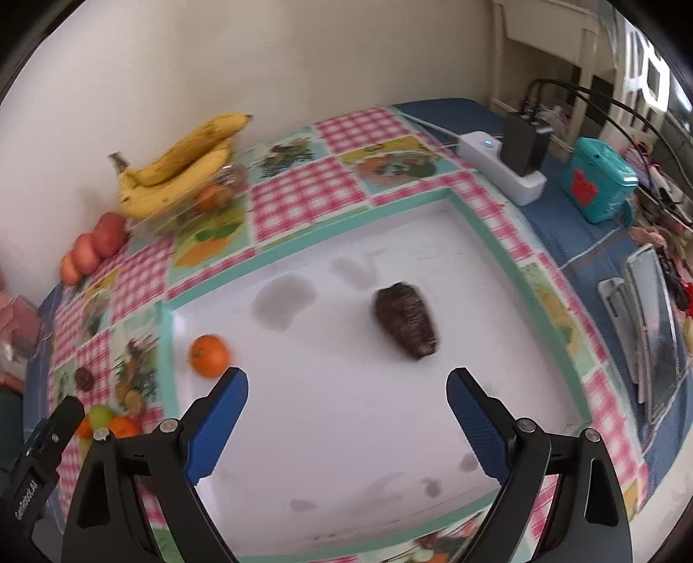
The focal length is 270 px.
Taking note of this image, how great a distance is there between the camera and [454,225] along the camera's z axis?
0.23m

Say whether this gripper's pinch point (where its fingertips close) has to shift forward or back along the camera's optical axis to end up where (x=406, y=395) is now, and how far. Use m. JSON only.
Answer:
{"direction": "forward", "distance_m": 0.043}

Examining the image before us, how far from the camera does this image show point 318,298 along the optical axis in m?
0.22

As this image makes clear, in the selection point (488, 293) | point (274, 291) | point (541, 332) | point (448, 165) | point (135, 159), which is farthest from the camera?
point (135, 159)

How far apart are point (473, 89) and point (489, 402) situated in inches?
23.24

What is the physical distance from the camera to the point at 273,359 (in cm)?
20.1

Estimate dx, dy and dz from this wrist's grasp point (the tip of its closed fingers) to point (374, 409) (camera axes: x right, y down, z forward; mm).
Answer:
(19, 41, 42)

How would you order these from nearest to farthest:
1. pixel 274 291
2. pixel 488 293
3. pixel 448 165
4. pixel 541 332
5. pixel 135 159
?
pixel 541 332 < pixel 488 293 < pixel 274 291 < pixel 448 165 < pixel 135 159

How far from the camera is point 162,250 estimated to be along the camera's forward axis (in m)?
0.30

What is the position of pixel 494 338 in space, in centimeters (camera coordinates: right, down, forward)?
(11.4, 3.1, 17.8)

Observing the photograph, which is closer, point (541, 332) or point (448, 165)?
point (541, 332)

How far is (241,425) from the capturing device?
180 millimetres

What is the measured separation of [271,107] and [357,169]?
0.21 metres

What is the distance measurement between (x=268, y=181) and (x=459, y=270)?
0.27 m

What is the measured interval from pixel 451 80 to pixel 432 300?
1.558 feet

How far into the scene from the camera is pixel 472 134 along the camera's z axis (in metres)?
0.27

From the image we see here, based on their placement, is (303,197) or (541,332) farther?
(303,197)

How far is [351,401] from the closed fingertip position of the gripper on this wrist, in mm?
60

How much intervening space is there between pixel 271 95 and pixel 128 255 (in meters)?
0.35

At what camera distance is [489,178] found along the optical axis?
25.7 centimetres

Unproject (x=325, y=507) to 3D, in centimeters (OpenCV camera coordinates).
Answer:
(-1.4, 14.7, 14.3)

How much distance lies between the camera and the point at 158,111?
0.26 m

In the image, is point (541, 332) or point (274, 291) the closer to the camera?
point (541, 332)

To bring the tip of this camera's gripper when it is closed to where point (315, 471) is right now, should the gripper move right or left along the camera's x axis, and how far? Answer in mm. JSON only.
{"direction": "left", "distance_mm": 22}

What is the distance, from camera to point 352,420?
17.1cm

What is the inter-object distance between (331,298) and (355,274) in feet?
0.09

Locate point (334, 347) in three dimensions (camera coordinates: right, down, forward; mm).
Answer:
(-8, 37, 197)
